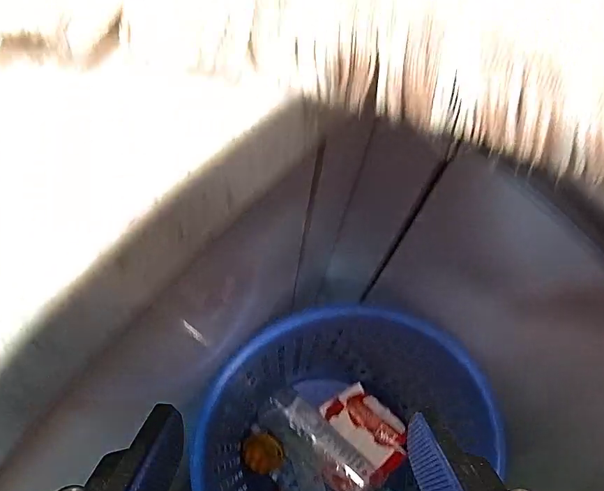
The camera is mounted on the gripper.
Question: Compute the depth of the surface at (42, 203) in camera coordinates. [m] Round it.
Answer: 0.09 m

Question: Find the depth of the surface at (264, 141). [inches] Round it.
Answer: 4 in

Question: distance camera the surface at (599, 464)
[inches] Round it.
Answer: 11 in

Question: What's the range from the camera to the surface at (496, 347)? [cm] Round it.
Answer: 30 cm

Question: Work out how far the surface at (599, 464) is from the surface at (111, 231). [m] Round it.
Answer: 0.41 m

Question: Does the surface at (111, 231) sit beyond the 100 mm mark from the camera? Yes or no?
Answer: No

